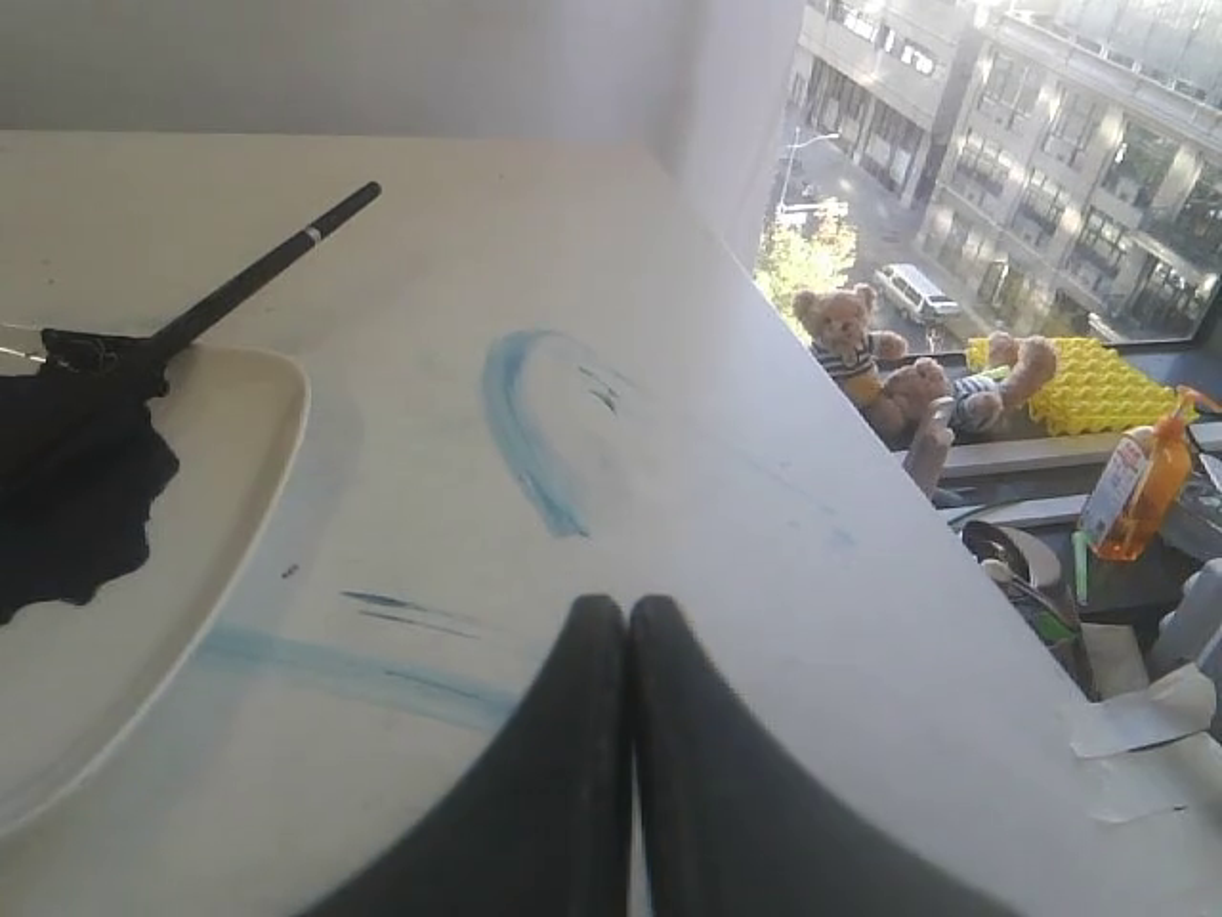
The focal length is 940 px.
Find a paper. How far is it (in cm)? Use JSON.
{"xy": [1177, 705], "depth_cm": 32.0}
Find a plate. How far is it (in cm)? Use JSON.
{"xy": [86, 669], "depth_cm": 28.8}
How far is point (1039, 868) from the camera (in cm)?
27.2
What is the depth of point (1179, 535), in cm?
143.1
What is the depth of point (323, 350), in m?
0.454
